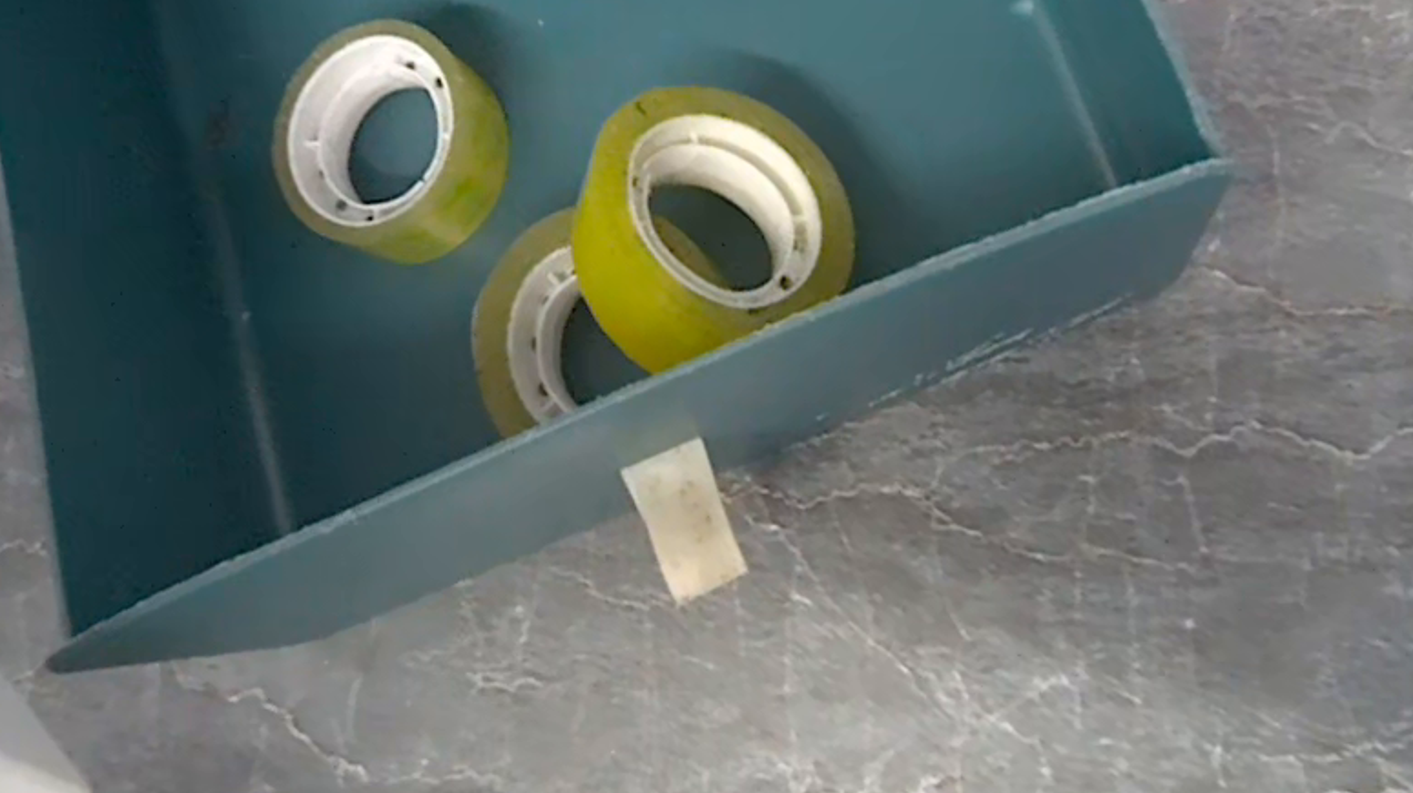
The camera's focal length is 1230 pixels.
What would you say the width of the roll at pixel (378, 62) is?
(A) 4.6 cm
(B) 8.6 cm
(A) 4.6 cm
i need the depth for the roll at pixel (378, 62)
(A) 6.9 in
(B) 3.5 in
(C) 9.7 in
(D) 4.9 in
(C) 9.7 in
